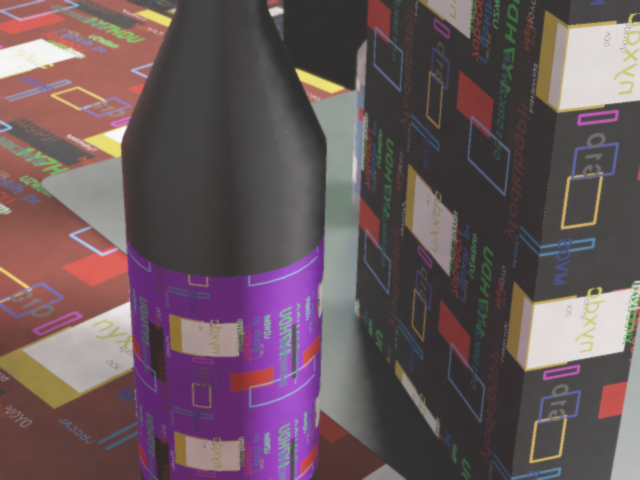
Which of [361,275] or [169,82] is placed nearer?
[169,82]

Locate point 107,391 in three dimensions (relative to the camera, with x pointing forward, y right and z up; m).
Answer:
(0.634, -0.108, -0.077)

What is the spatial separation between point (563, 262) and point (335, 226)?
0.32 m

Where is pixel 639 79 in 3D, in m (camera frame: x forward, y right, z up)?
(0.450, 0.116, 0.058)

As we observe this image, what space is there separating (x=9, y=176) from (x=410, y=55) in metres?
0.38

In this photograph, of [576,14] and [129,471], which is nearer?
[576,14]

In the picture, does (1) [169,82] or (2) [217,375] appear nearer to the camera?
(1) [169,82]

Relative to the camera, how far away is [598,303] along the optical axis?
496 mm

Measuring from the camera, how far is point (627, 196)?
1.556 ft

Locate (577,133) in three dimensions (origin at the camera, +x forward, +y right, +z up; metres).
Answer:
(0.453, 0.094, 0.039)

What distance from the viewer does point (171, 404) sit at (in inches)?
18.81

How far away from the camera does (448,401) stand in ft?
1.92

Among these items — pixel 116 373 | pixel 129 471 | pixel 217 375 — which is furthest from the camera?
pixel 116 373

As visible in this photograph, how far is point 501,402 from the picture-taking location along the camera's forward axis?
52.6 cm

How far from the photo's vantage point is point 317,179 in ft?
1.48

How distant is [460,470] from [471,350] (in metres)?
0.07

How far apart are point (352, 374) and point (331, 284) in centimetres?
9.1

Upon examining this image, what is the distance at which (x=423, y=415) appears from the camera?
24.36 inches

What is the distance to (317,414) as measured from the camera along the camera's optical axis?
51.0 cm

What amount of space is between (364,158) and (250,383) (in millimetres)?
213

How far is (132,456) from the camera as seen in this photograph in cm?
58.9

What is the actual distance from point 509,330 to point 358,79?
0.30 metres

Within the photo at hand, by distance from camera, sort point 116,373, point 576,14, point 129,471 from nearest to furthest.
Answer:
point 576,14, point 129,471, point 116,373
